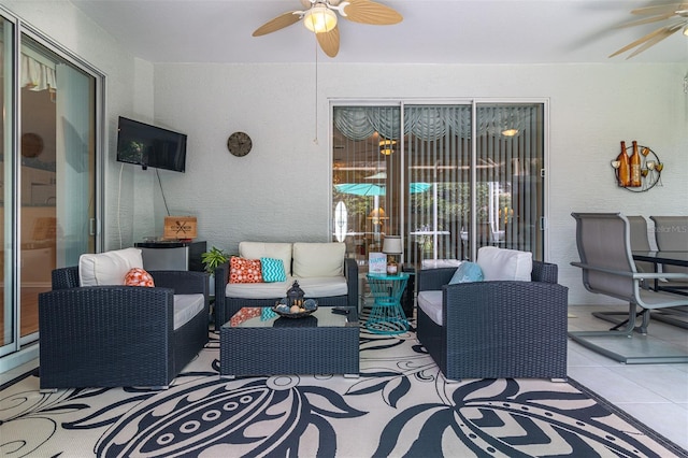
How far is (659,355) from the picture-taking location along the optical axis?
9.38 ft

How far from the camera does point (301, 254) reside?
4.12 metres

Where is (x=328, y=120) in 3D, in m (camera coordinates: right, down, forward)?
(-0.20, -1.37, 4.69)

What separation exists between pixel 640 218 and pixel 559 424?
321 cm

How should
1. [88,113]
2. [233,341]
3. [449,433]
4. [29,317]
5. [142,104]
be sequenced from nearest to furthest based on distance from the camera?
[449,433]
[233,341]
[29,317]
[88,113]
[142,104]

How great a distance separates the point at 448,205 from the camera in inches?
189

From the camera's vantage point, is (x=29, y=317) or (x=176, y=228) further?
(x=176, y=228)

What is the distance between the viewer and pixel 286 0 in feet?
10.7

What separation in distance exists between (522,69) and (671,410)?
4.05 m

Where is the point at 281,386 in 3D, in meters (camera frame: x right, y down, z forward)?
(-0.40, 1.01, 2.37)

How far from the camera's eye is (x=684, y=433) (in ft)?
6.05

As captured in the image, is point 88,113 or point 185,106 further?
point 185,106

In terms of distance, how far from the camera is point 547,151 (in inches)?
186

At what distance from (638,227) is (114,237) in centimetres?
566

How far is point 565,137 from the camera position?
472 cm

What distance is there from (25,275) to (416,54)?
4.42 m

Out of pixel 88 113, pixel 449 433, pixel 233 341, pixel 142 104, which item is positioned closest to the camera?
pixel 449 433

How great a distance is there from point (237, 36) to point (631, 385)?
14.9 ft

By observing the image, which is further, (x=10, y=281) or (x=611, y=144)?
(x=611, y=144)

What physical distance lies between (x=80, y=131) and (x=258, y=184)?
6.18 feet

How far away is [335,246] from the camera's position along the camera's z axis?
420 cm

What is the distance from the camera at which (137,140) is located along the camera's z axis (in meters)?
3.90

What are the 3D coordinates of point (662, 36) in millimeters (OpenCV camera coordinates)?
(2864, -1734, 3312)
